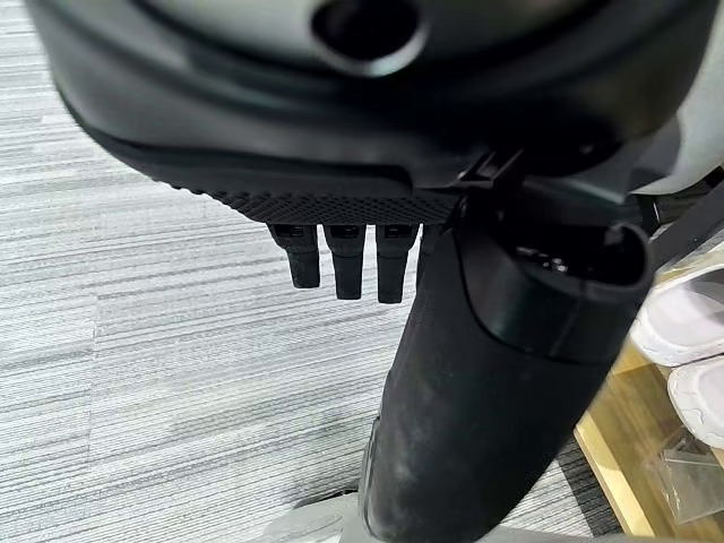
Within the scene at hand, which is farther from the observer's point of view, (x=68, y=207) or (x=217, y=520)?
(x=68, y=207)

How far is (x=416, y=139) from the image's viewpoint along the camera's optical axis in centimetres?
5.1

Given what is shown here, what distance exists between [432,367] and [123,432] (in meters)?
0.610

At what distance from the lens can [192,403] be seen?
20.97 inches

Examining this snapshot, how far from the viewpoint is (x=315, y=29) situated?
4.0 cm

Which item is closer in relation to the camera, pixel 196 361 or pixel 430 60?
pixel 430 60

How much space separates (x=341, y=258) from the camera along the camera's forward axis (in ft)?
0.502

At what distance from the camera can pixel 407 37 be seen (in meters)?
0.040

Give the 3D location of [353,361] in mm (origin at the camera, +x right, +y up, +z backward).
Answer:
(-44, -135, -600)

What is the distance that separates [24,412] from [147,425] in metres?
0.175

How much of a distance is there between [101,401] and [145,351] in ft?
0.289

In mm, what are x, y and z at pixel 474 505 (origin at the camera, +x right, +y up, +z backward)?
(21, -49, -76)

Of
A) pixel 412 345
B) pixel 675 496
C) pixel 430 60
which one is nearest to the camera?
pixel 430 60

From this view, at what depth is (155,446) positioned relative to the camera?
0.498 m

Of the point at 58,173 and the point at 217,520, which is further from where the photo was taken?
the point at 58,173

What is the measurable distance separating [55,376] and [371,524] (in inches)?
25.42

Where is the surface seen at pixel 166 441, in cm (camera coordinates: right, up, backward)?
(-31.0, -23.0, -50.3)

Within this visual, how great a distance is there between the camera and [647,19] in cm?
3.7

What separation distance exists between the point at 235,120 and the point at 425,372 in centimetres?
5.4

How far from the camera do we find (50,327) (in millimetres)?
554

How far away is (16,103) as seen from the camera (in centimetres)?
79.5

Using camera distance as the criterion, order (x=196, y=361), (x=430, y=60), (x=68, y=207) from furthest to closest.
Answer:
1. (x=68, y=207)
2. (x=196, y=361)
3. (x=430, y=60)

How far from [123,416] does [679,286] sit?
2.448ft
